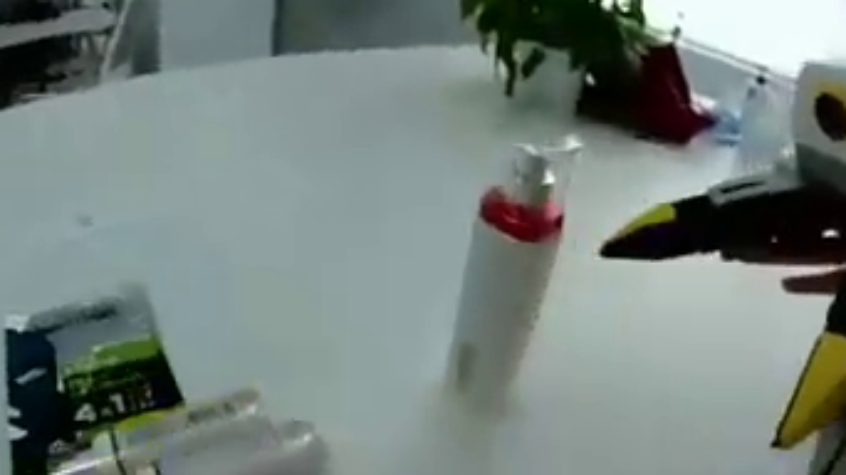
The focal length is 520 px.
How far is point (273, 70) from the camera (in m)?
1.018
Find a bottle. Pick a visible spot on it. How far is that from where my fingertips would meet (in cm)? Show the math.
Where the fingertips would meet: at (413, 463), depth ≈ 12.4 cm
Bottle: at (515, 243), depth ≈ 25.7 cm
Ahead = object depth - fingertip depth = 25.7 - 12.4 = 13.3 cm
Right of the fingertips ≈ 4.8 cm
Down from the fingertips ≈ -5.9 cm
Total distance = √(ahead² + right² + down²) = √(13.3² + 4.8² + (-5.9)²) = 15.3 cm
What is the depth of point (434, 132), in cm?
75.5
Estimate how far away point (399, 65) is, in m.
1.183
